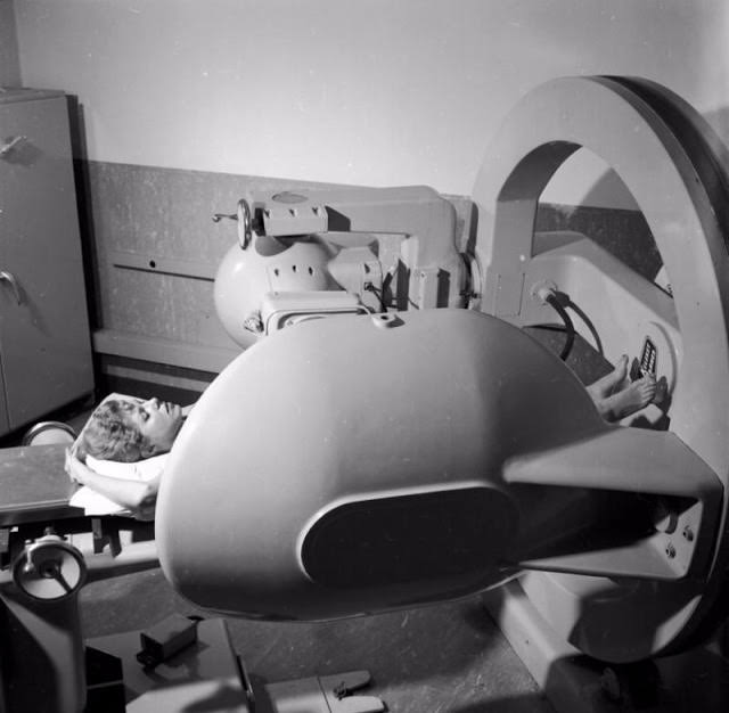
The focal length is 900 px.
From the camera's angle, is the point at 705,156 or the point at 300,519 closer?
the point at 300,519

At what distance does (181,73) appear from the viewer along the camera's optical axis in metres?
3.40

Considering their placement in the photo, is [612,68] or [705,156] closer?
[705,156]

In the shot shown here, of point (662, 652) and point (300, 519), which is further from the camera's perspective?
point (662, 652)

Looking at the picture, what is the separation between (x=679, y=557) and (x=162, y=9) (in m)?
2.80

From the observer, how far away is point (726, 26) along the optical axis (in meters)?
2.39

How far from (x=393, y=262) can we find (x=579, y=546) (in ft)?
6.67

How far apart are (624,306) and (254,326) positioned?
85 cm

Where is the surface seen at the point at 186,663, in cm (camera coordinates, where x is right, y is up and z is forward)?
(-41, -71, 208)

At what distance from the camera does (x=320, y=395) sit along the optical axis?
4.05 ft

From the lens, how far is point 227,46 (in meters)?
3.30

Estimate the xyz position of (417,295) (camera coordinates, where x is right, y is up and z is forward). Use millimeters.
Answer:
(136, 157, 2303)

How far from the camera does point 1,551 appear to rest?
69.8 inches

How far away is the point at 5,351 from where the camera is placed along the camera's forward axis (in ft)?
11.1

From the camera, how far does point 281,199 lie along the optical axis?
7.22ft

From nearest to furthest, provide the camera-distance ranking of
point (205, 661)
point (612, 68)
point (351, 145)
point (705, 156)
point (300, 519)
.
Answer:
point (300, 519), point (705, 156), point (205, 661), point (612, 68), point (351, 145)

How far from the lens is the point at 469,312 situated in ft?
4.48

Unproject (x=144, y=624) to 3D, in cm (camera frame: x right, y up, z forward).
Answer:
(-62, -75, 252)

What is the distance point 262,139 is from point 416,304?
1.35m

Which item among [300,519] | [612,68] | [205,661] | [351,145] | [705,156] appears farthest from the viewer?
[351,145]

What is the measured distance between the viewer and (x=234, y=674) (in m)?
2.04

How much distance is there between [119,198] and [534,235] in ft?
6.56

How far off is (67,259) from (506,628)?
2.27m
